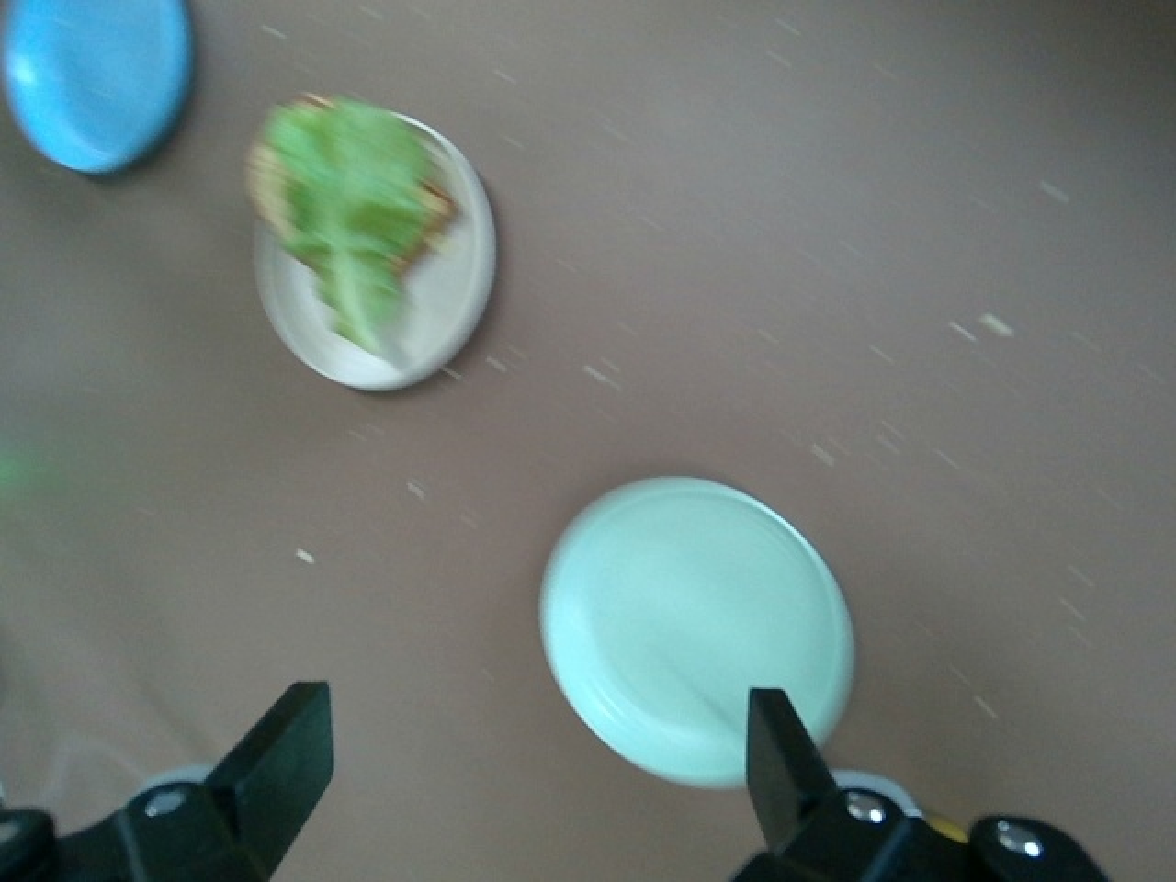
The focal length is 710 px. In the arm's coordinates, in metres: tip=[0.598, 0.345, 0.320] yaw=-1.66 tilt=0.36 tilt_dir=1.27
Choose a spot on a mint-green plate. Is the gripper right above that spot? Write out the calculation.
Mint-green plate: pixel (688, 598)
Where the gripper would land: (740, 515)
Error right in the picture ≈ -0.037 m
Error up in the picture ≈ -0.059 m
Picture right, in the arm's axes = (cos(yaw), sin(yaw)) = (cos(-1.66), sin(-1.66)) = (-0.089, -0.996)
Picture up, in the arm's axes = (-sin(yaw), cos(yaw)) = (0.996, -0.089)
Move = error right * picture right + error up * picture up = -0.037 * (-0.089, -0.996) + (-0.059) * (0.996, -0.089) = (-0.055, 0.042) m
Goal = tip + move = (0.598, 0.345) + (-0.055, 0.042) = (0.543, 0.387) m
Length of the move = sqrt((-0.055)^2 + 0.042^2) = 0.069 m
Lined up (within 0.02 m)? 0.069 >= 0.02, so no
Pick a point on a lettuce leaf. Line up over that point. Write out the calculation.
Lettuce leaf: pixel (357, 164)
Where the gripper would land: (740, 515)
Error right in the picture ≈ -0.260 m
Error up in the picture ≈ 0.246 m
Picture right, in the arm's axes = (cos(yaw), sin(yaw)) = (cos(-1.66), sin(-1.66)) = (-0.089, -0.996)
Picture up, in the arm's axes = (-sin(yaw), cos(yaw)) = (0.996, -0.089)
Move = error right * picture right + error up * picture up = -0.260 * (-0.089, -0.996) + 0.246 * (0.996, -0.089) = (0.268, 0.237) m
Goal = tip + move = (0.598, 0.345) + (0.268, 0.237) = (0.866, 0.582) m
Length of the move = sqrt(0.268^2 + 0.237^2) = 0.358 m
Lined up already (within 0.02 m)? 0.358 >= 0.02, so no
